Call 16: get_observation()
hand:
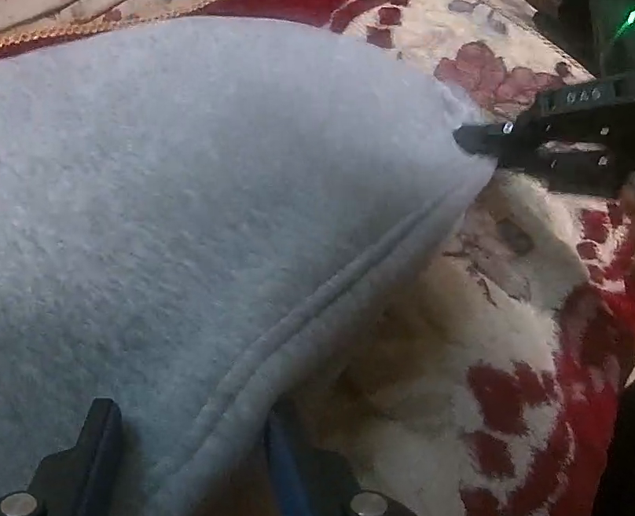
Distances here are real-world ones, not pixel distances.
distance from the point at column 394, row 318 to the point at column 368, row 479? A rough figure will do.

About 3 in.

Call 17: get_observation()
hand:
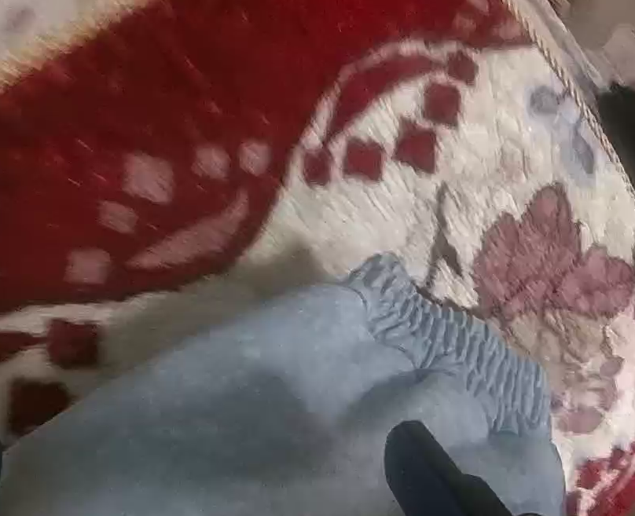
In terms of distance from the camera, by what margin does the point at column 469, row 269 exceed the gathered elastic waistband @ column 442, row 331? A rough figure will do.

About 3 in.

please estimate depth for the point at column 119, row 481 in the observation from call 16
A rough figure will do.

About 4 in.

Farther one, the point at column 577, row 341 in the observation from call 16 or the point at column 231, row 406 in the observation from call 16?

The point at column 577, row 341 in the observation from call 16.

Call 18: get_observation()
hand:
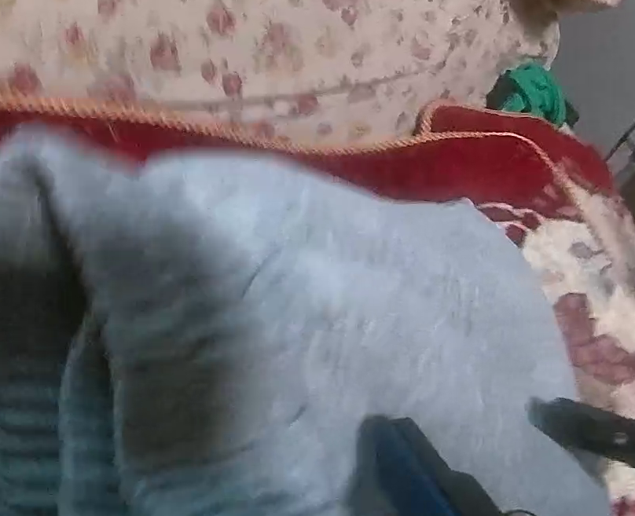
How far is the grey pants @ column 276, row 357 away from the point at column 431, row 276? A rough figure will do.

About 3 in.

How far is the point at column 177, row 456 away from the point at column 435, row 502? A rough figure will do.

About 2 in.

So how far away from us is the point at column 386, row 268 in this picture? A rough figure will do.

About 6 in.

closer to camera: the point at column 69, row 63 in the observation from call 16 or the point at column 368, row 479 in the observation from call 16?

The point at column 368, row 479 in the observation from call 16.

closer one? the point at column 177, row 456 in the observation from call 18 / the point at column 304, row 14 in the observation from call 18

The point at column 177, row 456 in the observation from call 18.

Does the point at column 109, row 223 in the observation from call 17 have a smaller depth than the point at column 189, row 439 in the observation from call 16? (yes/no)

No.

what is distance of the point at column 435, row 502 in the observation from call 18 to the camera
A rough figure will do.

About 3 in.

